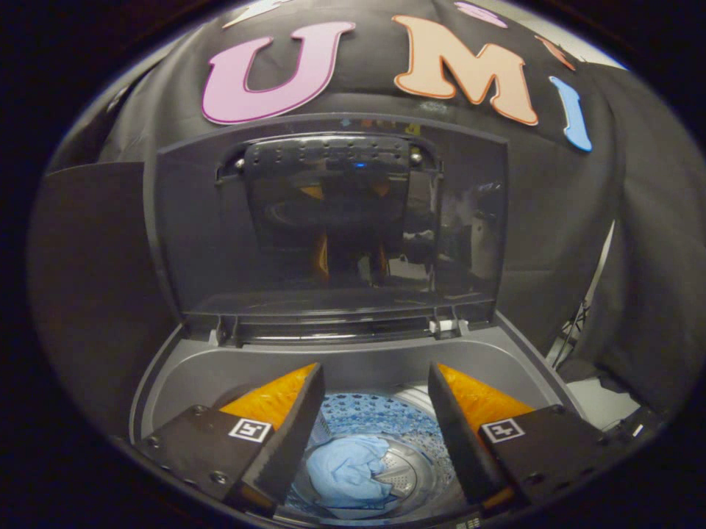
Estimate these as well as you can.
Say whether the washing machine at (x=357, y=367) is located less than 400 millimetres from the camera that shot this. Yes.
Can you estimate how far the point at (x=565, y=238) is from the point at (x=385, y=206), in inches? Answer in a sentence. The 3D distance between the point at (x=385, y=206) and the point at (x=565, y=238) comes to 20.7 inches.
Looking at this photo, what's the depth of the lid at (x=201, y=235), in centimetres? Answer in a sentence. In this image, the depth of the lid at (x=201, y=235) is roughly 19.2 centimetres.
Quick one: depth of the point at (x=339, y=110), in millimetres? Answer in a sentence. The distance from the camera to the point at (x=339, y=110) is 303 millimetres.
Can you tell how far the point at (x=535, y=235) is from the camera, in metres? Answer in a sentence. The camera is separated from the point at (x=535, y=235) by 0.402 metres.
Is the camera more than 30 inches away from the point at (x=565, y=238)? No.
